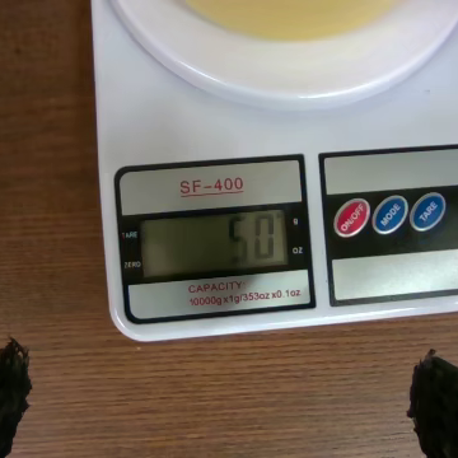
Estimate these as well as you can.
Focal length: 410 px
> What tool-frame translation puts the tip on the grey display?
The move is 4 millimeters to the right, 3 millimeters up and 62 millimeters forward.
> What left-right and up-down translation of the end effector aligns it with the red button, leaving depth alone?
Shift it 47 millimeters to the right and 10 millimeters up.
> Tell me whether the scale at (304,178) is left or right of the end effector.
My answer: right.
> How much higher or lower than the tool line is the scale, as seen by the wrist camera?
I'd say 23 millimeters up.
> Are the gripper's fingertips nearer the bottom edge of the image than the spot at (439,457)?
No.
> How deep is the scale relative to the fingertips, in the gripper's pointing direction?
The scale is 73 millimeters ahead.
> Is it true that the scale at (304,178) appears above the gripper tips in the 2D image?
Yes.
